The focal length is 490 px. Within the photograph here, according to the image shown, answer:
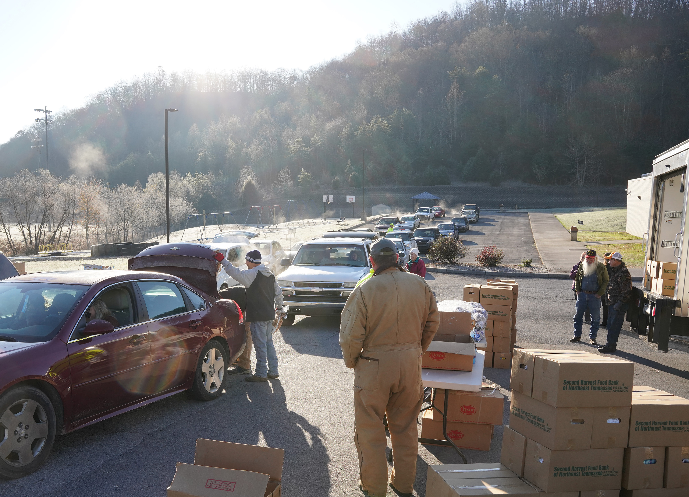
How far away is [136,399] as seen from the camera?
4.88 m

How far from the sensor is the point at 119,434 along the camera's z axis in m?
4.86

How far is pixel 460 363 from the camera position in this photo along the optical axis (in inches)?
186

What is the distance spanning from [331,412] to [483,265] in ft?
56.9

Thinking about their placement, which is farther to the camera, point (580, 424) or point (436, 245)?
point (436, 245)

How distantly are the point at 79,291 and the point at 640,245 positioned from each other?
30.3 meters

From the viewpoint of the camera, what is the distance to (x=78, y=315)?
4422 millimetres

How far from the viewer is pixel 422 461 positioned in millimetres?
4500

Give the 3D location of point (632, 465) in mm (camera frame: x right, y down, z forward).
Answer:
(1878, 1413, 3213)

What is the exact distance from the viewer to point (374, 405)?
3.54 meters

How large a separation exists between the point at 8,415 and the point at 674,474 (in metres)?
4.78

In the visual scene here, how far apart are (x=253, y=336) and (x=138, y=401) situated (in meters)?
1.98

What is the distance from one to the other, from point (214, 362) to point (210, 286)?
1.17 metres

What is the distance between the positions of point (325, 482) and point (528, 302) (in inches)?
426

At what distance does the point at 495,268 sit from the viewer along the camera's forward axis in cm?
2091

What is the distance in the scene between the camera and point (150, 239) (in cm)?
4325

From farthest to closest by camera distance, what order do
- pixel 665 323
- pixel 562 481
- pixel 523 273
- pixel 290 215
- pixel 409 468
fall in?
1. pixel 290 215
2. pixel 523 273
3. pixel 665 323
4. pixel 409 468
5. pixel 562 481

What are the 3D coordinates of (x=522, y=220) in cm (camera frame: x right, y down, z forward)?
(1950, -312, 5403)

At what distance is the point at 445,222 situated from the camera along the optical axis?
4481 cm

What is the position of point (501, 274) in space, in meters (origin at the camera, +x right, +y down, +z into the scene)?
(6.12, 1.01, 19.16)

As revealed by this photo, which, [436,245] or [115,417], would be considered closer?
[115,417]

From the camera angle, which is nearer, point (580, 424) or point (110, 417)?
point (580, 424)

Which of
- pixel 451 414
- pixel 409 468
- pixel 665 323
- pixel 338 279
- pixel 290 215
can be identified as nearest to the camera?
pixel 409 468
